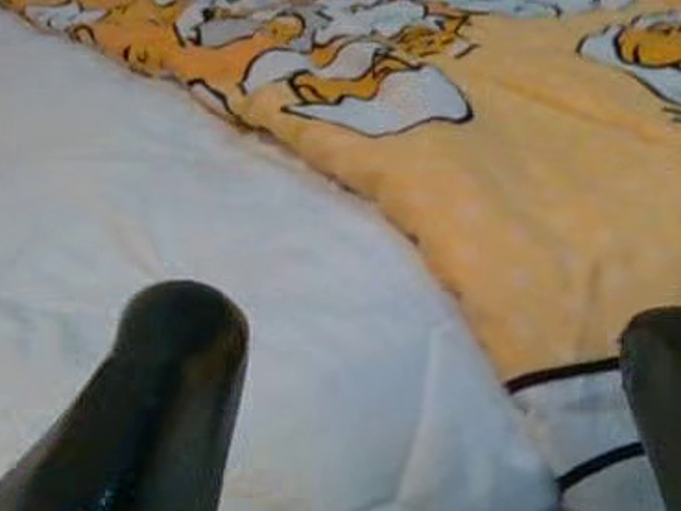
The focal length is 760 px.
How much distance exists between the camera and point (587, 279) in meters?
0.348

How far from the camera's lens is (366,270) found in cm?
37.0

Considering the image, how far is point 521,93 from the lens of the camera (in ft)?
1.730

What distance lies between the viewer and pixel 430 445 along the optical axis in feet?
0.975

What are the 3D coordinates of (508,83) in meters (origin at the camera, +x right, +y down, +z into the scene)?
(0.124, -0.126, 0.547)

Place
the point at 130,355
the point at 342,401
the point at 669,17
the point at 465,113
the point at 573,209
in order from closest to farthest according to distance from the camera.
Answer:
1. the point at 130,355
2. the point at 342,401
3. the point at 573,209
4. the point at 465,113
5. the point at 669,17

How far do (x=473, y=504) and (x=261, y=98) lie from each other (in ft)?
1.131

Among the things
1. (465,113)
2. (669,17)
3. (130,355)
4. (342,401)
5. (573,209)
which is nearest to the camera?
(130,355)

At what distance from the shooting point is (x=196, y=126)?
57.2 cm

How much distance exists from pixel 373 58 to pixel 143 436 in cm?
56.0

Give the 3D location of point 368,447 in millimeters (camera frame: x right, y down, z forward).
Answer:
(11, 75, 292)

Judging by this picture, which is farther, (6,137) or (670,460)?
(6,137)

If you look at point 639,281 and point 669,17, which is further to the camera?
point 669,17

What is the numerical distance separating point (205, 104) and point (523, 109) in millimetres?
253

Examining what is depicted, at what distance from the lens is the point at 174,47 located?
0.713 metres

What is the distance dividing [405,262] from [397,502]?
0.128 metres

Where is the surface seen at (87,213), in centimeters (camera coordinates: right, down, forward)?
(-14.8, -2.5, 44.8)

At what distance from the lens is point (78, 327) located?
0.345 m

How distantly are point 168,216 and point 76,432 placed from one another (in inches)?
14.76

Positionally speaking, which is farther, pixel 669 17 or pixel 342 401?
pixel 669 17

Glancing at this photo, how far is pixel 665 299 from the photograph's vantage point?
0.349 metres

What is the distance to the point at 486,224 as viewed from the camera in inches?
14.55

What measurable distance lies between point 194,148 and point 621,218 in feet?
0.958
